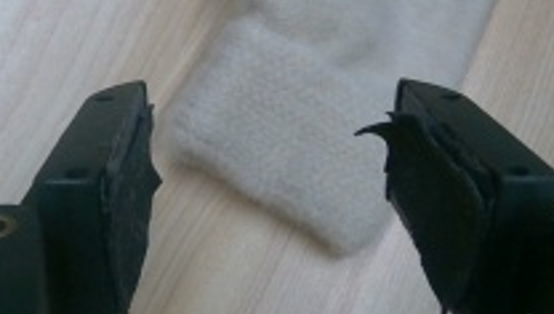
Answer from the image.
Query: The surface at (384,59) vs the surface at (225,232), which is nearer the lens?
1. the surface at (225,232)
2. the surface at (384,59)
Result: 1
Query: What's the distance from my viewpoint to the surface at (526,30)?
1. 9.3 in
2. 18.6 in
Result: 1
Query: For this image, is the surface at (318,11) less than 18 in away from the camera?
1. No
2. Yes
Result: 2
